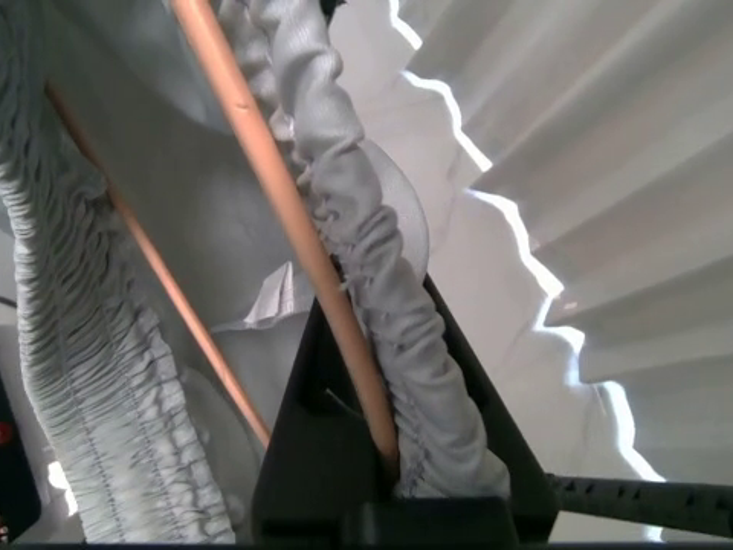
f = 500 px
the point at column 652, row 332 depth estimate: 1147 millimetres
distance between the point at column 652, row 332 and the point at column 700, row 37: 601 millimetres
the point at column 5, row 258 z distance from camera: 925 millimetres
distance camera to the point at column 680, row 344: 1098 millimetres
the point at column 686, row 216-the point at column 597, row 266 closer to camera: The point at column 686, row 216
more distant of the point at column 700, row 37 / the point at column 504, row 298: The point at column 504, row 298
